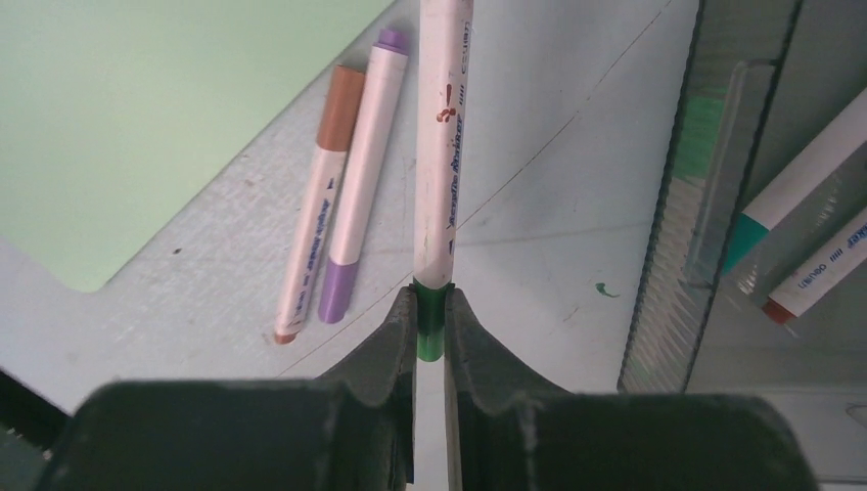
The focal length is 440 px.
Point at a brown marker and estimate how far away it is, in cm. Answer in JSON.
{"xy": [348, 79], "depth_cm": 16.1}
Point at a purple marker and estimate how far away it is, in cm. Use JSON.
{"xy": [386, 67], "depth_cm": 15.8}
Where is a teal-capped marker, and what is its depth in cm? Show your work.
Pixel: (438, 152)
Endpoints: (416, 179), (459, 181)
Size in pixels = sqrt((459 - 416)^2 + (181 - 179)^2) = 43 px
Physical size: about 1.2 cm
Depth = focal length * physical size / size in pixels = 440 * 1.2 / 43 = 12.3 cm
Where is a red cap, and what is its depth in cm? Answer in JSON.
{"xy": [775, 311], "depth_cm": 19.0}
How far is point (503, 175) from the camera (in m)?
0.182
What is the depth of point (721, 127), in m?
0.132
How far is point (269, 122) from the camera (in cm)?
17.4
